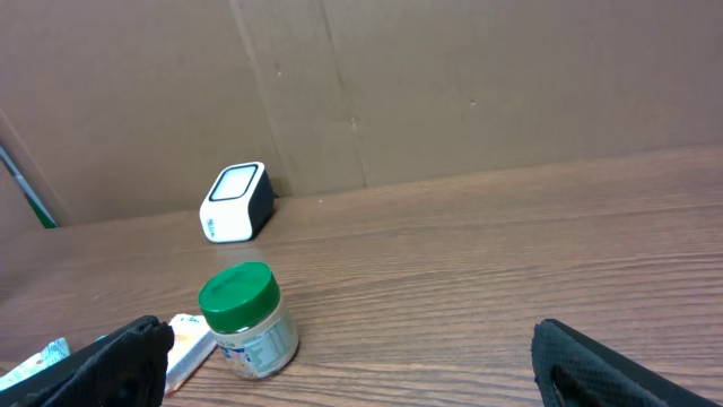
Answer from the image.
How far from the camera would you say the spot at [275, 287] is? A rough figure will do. 32 centimetres from the camera.
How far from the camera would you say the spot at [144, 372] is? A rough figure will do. 8 centimetres from the camera.
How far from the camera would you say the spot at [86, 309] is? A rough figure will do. 51 centimetres from the camera.
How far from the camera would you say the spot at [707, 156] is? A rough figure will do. 48 centimetres from the camera.
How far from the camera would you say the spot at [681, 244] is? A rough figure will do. 35 centimetres from the camera.
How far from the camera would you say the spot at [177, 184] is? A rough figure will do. 76 centimetres from the camera.
